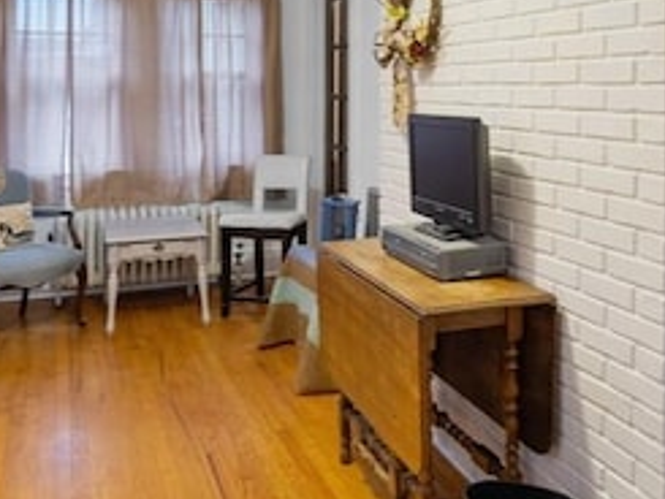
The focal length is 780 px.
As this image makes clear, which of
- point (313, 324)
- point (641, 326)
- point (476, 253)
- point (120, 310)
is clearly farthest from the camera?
point (120, 310)

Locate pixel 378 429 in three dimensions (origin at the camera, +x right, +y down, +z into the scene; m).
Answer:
(0.14, 0.52, 2.47)

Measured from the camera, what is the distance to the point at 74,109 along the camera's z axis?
4.95 m

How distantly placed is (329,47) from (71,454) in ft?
10.2

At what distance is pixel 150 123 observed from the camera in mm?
5074

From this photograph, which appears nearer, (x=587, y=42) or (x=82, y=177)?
(x=587, y=42)

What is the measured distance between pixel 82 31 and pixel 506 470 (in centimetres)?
385

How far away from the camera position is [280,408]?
3.51 meters

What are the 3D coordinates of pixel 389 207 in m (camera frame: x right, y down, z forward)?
(0.24, -0.19, 3.30)

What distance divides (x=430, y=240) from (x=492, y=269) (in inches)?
8.5

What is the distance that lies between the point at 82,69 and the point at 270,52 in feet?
3.99

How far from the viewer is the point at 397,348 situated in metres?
2.28

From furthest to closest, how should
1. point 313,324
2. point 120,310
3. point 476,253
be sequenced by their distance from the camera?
point 120,310
point 313,324
point 476,253

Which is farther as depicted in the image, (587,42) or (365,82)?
(365,82)

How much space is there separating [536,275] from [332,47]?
3.23 meters

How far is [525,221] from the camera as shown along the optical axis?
2.37 metres

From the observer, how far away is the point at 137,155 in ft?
16.7

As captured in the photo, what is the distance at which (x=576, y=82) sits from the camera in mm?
2075

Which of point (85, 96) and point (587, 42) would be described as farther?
point (85, 96)

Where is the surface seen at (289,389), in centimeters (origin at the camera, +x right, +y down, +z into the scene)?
(-19, 61, 372)

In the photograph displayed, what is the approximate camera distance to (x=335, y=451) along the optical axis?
122 inches

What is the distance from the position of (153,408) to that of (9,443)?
1.88 ft

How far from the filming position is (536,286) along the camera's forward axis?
2.33m
